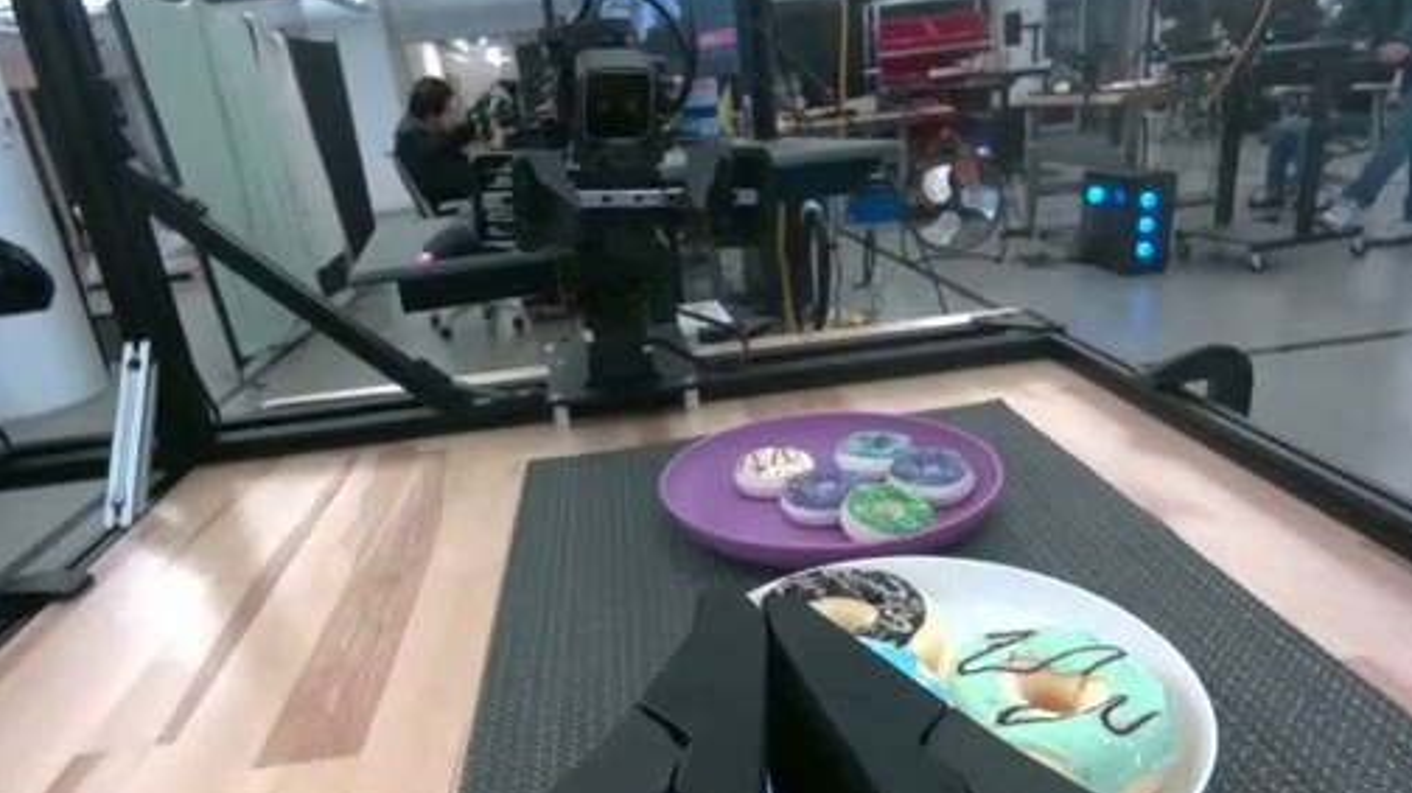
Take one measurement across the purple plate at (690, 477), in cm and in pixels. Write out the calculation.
Real span ≈ 19.4 cm
Edges: (667, 507), (1001, 468)
Span in pixels = √((1001 - 667)² + (507 - 468)²) = 336 px
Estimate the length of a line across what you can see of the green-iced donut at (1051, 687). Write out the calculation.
Real span ≈ 7.8 cm
Edges: (968, 639), (1171, 757)
Span in pixels = √((1171 - 968)² + (757 - 639)²) = 235 px
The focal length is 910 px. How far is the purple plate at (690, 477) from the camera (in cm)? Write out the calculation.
Depth = focal length × real span / span in pixels = 910 × 19.4 / 336 = 52.5 cm
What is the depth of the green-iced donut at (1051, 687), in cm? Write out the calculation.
Depth = focal length × real span / span in pixels = 910 × 7.8 / 235 = 30.2 cm
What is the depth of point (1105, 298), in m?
3.443
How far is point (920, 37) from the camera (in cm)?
384.2
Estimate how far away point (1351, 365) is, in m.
2.698
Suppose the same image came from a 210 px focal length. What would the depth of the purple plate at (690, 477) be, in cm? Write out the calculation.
Depth = focal length × real span / span in pixels = 210 × 19.4 / 336 = 12.1 cm
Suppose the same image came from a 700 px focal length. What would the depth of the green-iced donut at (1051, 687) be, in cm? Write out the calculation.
Depth = focal length × real span / span in pixels = 700 × 7.8 / 235 = 23.2 cm
